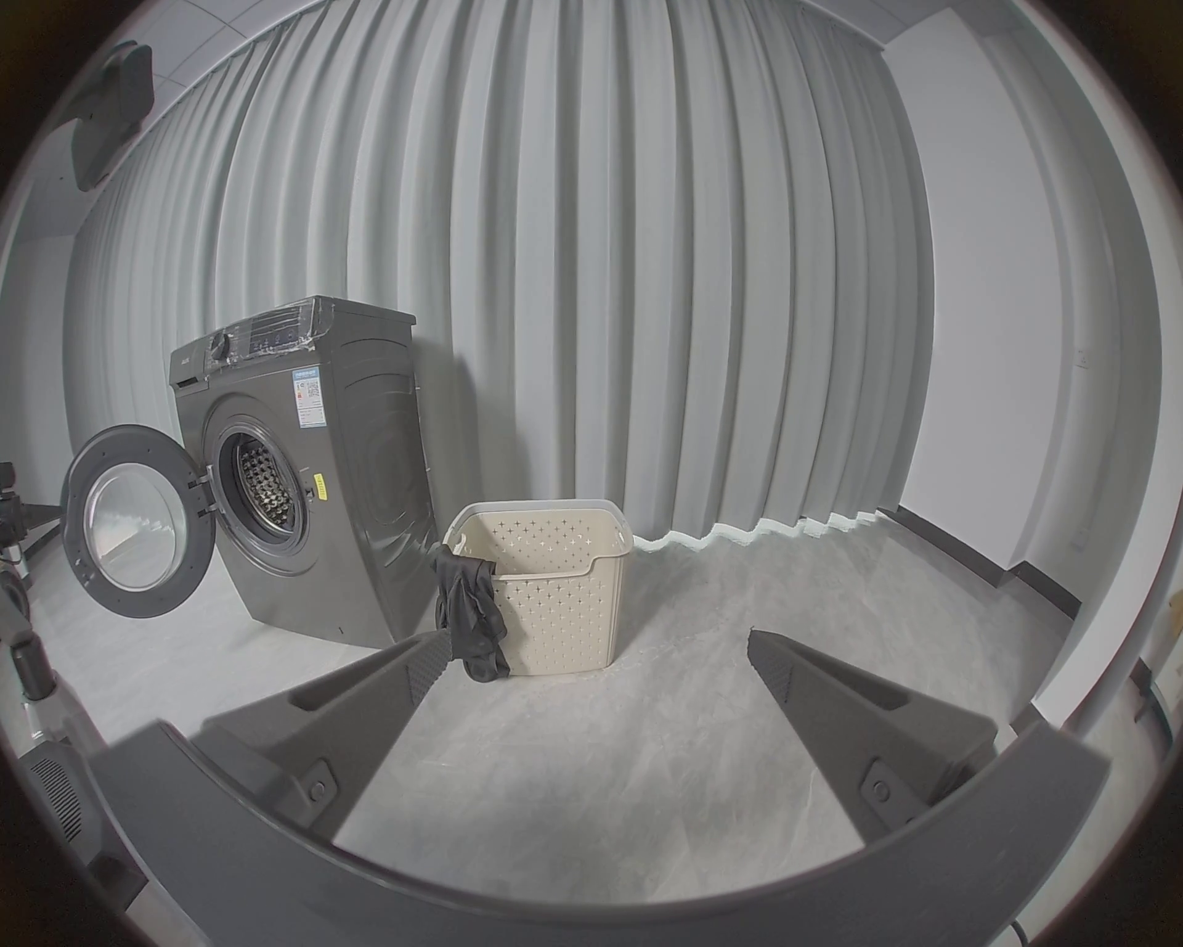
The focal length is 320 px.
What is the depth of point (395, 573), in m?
0.709
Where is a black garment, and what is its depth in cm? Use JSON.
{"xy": [466, 610], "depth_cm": 52.6}
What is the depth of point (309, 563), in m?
0.587
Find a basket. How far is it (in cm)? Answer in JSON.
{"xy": [561, 553], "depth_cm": 85.0}
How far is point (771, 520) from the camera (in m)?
1.331
